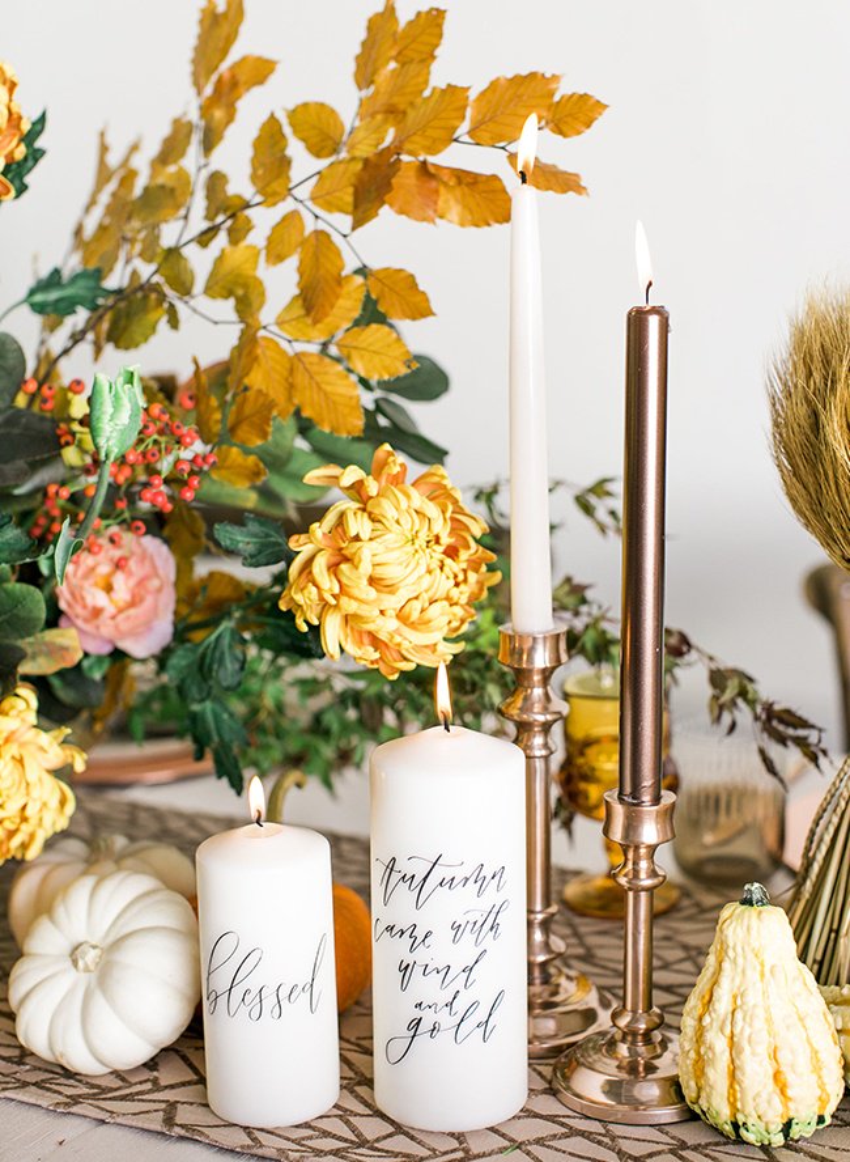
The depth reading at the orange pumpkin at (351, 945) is 119 centimeters.
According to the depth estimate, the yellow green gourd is 102 centimeters from the camera.
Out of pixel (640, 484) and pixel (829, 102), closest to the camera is pixel (640, 484).
